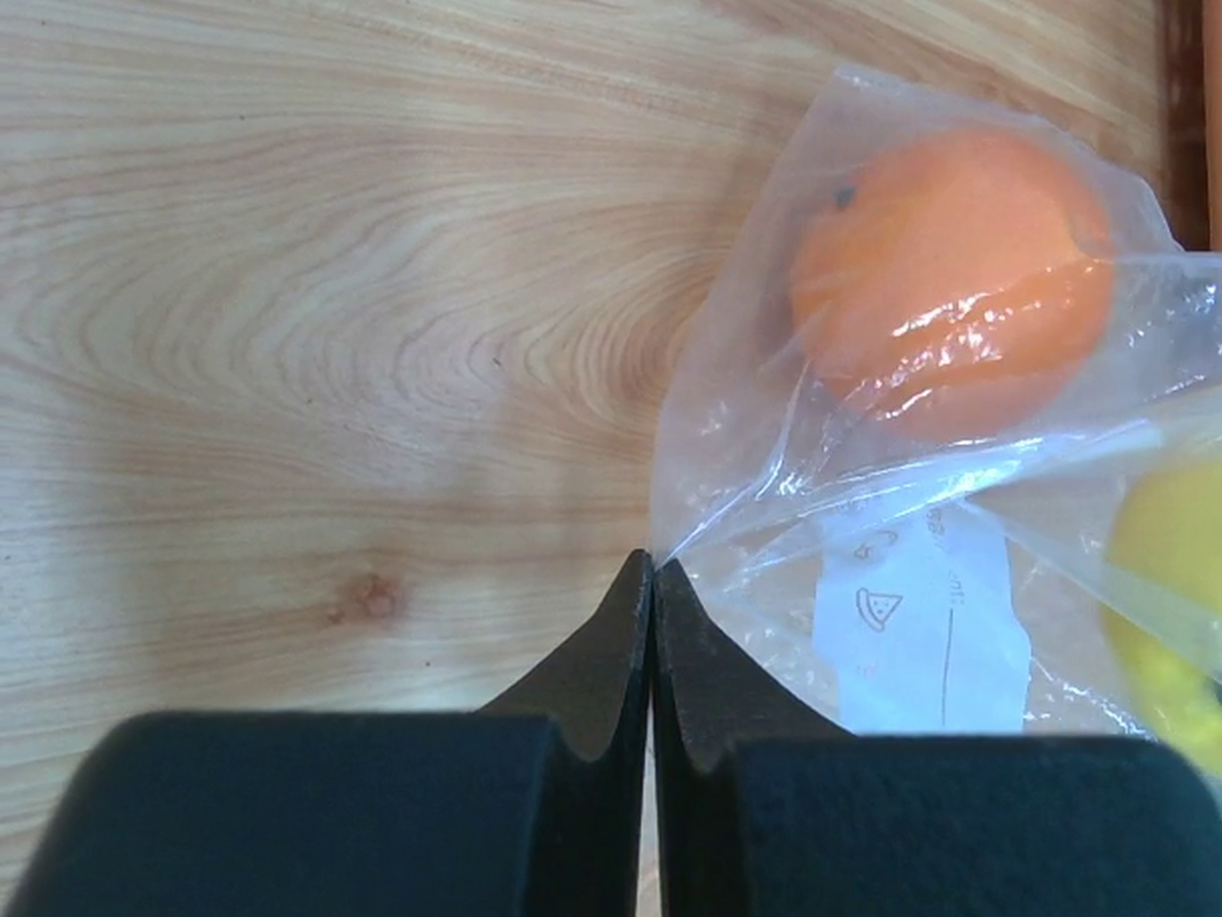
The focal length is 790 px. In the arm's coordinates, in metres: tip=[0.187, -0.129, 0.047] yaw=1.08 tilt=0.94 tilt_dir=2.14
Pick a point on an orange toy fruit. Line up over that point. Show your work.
Orange toy fruit: at (945, 278)
Spot straight below the gripper: (549, 541)
Error right in the image ≈ 0.087 m
Error up in the image ≈ 0.064 m
Image right, in the arm's axes = (cos(yaw), sin(yaw)) = (cos(1.08), sin(1.08)) = (0.471, 0.882)
Image up, in the arm's axes = (-sin(yaw), cos(yaw)) = (-0.882, 0.471)
Move = error right * image right + error up * image up = 0.087 * (0.471, 0.882) + 0.064 * (-0.882, 0.471) = (-0.015, 0.107) m
Target = tip + move = (0.187, -0.129) + (-0.015, 0.107) = (0.172, -0.022) m
Length of the move = sqrt((-0.015)^2 + 0.107^2) = 0.108 m
Lined up to begin with (within 0.02 m)? 0.108 >= 0.02, so no
